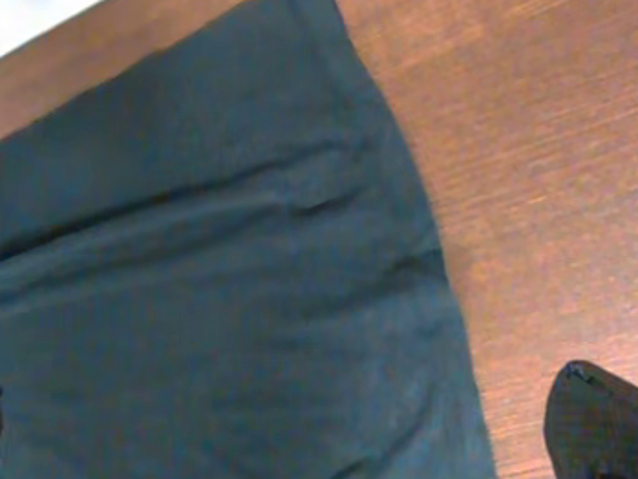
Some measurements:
Looking down the gripper's axis, the fingertips are behind the cloth @ (178, 258) by 29.6 centimeters.
With the gripper as reference, the cloth @ (178, 258) sits to the left.
